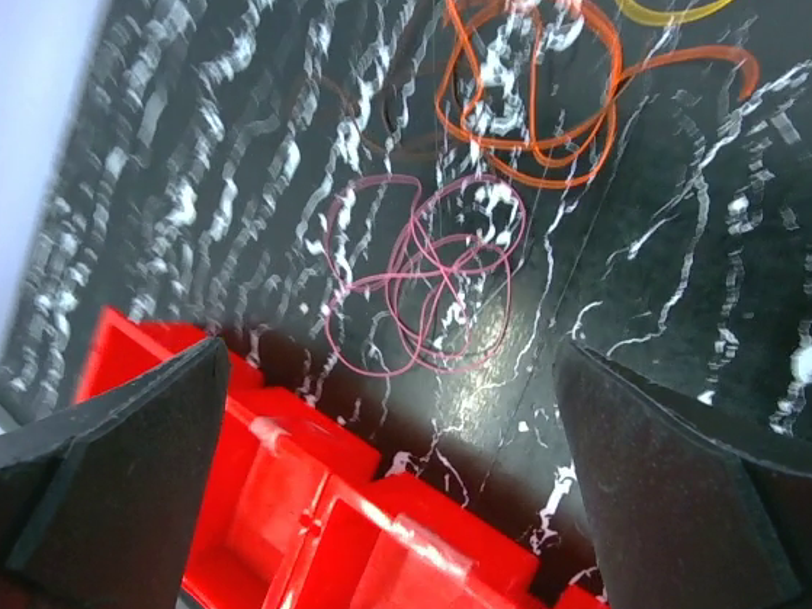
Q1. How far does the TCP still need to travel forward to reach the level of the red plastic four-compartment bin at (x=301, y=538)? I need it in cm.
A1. Roughly 1.4 centimetres

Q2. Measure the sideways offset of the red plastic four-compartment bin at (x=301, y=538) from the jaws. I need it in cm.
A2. 5.3 centimetres to the left

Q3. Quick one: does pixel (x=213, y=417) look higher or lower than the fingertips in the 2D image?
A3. Lower

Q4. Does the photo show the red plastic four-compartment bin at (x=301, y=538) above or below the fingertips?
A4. Below

